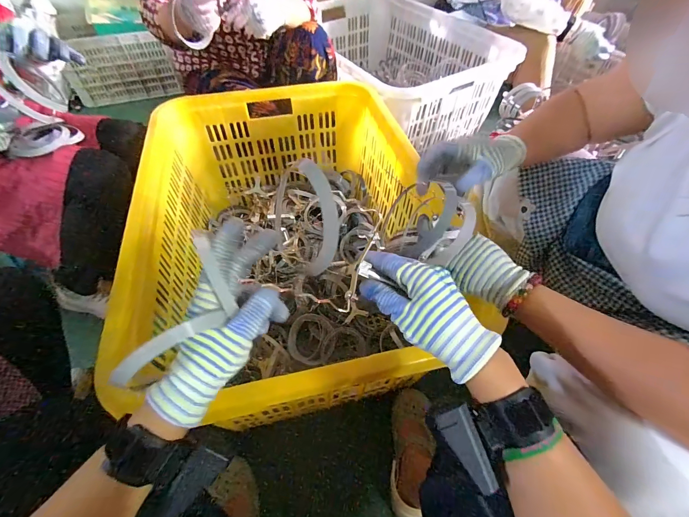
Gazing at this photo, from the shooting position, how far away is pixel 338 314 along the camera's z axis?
847 millimetres

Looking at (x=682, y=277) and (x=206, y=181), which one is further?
(x=206, y=181)

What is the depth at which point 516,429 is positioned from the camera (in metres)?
0.246

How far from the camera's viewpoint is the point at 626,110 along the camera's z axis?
54.2 cm

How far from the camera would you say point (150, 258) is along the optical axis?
0.571 metres

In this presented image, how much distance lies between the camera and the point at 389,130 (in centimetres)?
80.4

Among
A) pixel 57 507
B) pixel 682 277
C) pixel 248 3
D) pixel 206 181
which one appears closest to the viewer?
pixel 57 507

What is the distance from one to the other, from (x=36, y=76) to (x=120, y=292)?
569 mm

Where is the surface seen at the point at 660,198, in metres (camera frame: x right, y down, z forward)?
(0.403, -0.077, 0.409)

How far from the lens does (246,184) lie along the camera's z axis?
1.077 m

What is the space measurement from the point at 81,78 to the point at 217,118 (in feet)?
3.763

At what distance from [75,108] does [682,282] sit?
7.167 ft

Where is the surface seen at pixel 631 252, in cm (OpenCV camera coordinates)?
(39.5, -0.9, 44.1)

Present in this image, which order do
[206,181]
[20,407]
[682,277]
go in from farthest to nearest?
[206,181] > [20,407] > [682,277]

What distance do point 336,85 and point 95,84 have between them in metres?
1.379

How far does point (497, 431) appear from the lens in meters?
0.254

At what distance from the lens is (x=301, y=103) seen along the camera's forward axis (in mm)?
944

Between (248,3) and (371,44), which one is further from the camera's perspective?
(371,44)

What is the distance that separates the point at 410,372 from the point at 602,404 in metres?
0.210

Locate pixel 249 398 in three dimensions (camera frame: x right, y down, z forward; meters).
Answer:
(-0.121, 0.179, 0.409)

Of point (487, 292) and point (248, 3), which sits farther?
point (248, 3)

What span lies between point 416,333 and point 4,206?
91.9cm

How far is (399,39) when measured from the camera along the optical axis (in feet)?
5.100
